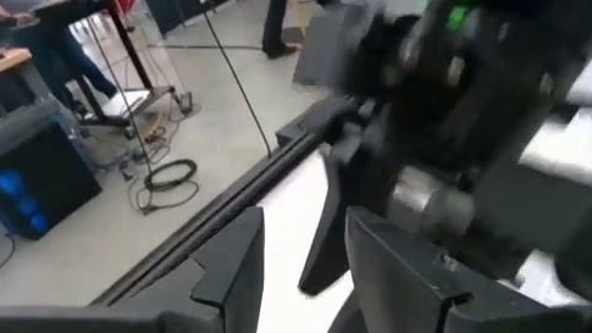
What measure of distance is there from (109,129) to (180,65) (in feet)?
4.210

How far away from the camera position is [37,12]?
2.311m

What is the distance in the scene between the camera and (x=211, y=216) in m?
0.387

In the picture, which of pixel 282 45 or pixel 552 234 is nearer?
pixel 552 234

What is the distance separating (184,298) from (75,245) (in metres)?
2.104

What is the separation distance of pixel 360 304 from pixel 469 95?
0.099 m

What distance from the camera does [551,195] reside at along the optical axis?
0.118 m

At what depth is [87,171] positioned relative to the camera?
2.147 meters

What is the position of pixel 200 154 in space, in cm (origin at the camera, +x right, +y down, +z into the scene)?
(-55.6, -7.1, 227.0)

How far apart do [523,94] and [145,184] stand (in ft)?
7.138

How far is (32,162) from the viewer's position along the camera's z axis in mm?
1921

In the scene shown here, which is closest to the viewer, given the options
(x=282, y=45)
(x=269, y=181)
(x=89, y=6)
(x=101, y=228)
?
(x=269, y=181)

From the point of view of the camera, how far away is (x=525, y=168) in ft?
0.424

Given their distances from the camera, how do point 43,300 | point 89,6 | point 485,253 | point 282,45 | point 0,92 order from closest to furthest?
point 485,253, point 43,300, point 0,92, point 89,6, point 282,45

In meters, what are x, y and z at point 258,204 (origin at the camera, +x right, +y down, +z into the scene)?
(-0.040, 0.039, 0.406)

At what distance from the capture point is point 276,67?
309.2 centimetres

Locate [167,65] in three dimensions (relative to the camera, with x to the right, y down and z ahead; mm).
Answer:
(-1200, -946, 3609)

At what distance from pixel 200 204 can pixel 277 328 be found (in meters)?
1.636

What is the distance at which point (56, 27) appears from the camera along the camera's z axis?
2.412 metres

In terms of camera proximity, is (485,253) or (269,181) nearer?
(485,253)

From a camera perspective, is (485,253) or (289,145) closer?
(485,253)

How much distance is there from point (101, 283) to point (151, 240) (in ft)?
0.860

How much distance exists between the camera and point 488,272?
150mm
